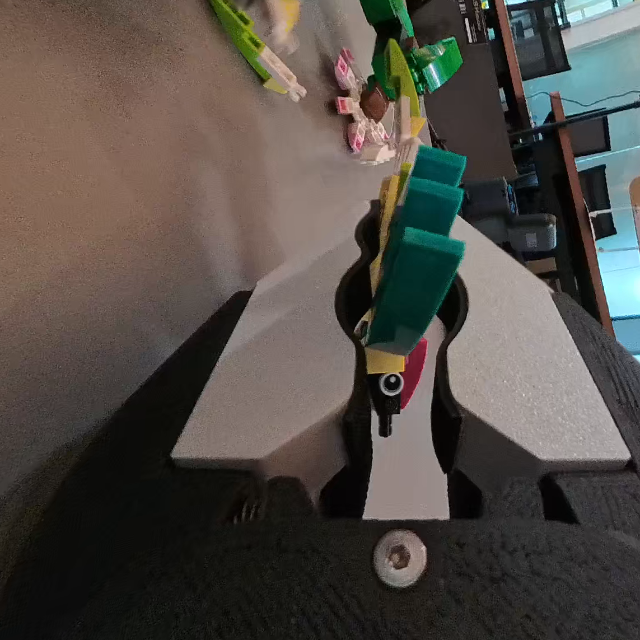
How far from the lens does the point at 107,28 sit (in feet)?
0.383

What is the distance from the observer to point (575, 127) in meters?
2.087

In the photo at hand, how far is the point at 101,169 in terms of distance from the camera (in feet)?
0.371

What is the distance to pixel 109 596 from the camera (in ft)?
0.192

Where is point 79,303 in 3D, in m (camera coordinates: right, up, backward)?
(-0.049, 0.005, -0.107)

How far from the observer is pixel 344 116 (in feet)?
0.762

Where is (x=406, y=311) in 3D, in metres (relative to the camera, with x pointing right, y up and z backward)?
(0.019, 0.002, -0.095)

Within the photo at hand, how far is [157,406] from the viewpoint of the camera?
0.081m

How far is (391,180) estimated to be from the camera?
5.03 inches

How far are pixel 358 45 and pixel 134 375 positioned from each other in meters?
0.250

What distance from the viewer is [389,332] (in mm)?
101

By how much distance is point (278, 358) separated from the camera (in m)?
0.085

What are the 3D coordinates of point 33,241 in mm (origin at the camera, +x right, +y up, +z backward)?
(-55, 17, -100)

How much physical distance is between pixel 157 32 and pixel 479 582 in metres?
0.151

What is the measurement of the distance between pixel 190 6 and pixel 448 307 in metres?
0.129

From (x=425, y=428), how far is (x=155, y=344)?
0.189 meters
